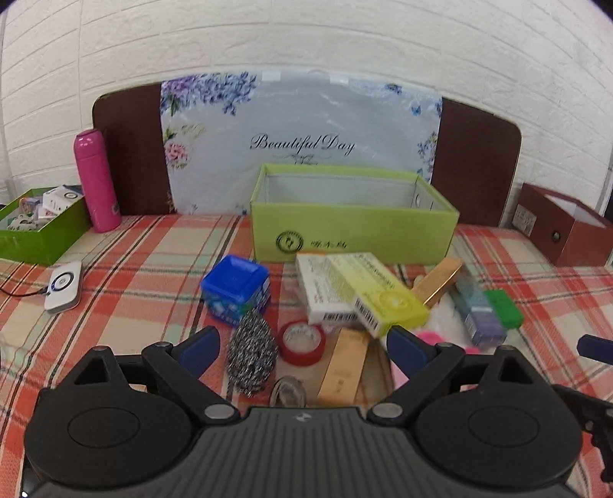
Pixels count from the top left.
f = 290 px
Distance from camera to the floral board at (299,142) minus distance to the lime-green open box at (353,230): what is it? I'd say 8.7 cm.
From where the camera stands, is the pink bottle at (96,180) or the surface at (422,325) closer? Should be the surface at (422,325).
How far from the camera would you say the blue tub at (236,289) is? Looks like 26.6 cm.
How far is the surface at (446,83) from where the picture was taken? About 39.7 cm.
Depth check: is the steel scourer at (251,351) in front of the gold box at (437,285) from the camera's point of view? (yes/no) yes
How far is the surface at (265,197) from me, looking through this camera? Close to 48.3 cm.
